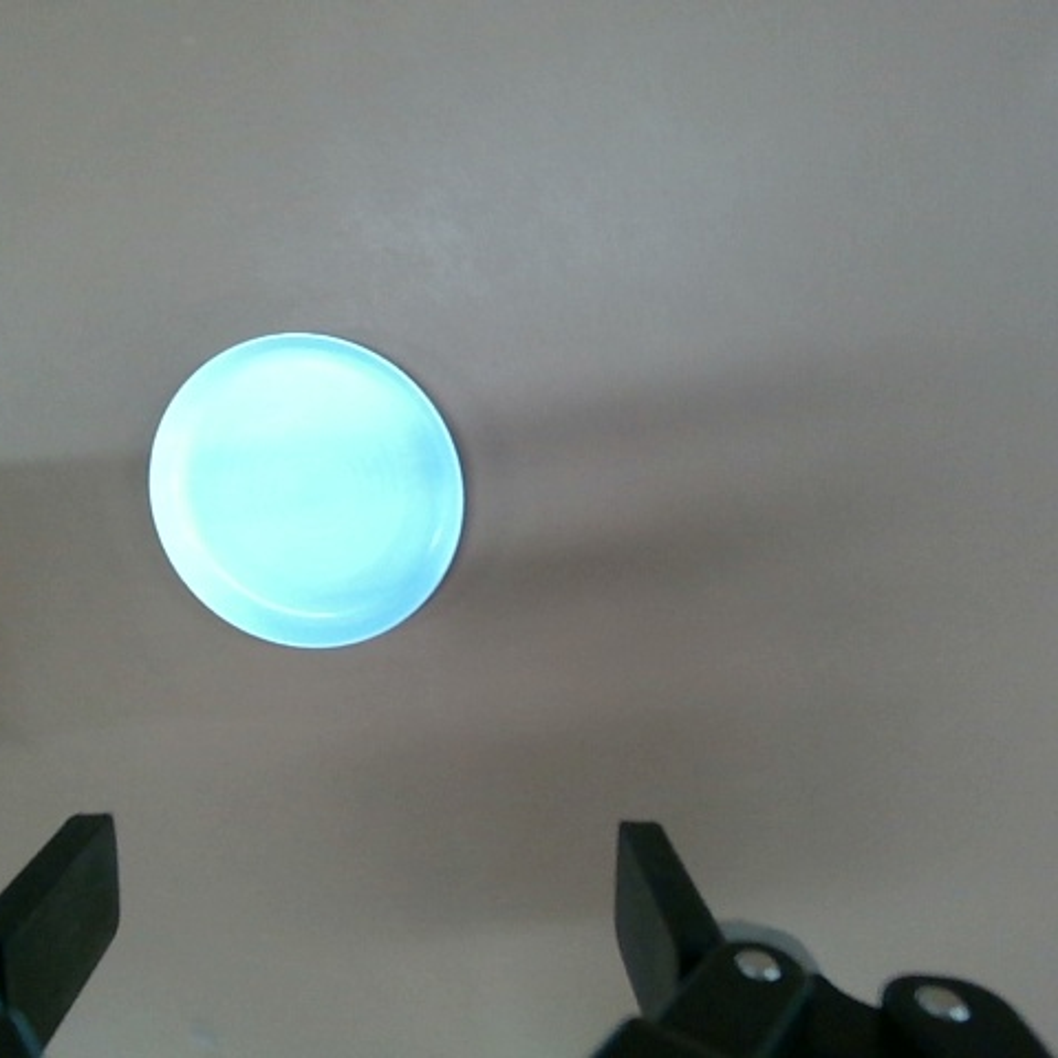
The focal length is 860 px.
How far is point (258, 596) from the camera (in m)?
0.526
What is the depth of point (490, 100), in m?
0.442
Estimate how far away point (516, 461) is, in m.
0.488
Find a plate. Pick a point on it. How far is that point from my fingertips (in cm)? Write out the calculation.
Where the fingertips would meet: pixel (374, 843), depth ≈ 16.4 cm
Plate: pixel (305, 463), depth ≈ 50.2 cm
Ahead = object depth - fingertip depth = 50.2 - 16.4 = 33.8 cm
Right of the fingertips ≈ -6.3 cm
Down from the fingertips ≈ -10.0 cm
Distance = √(ahead² + right² + down²) = √(33.8² + (-6.3)² + (-10.0)²) = 35.8 cm
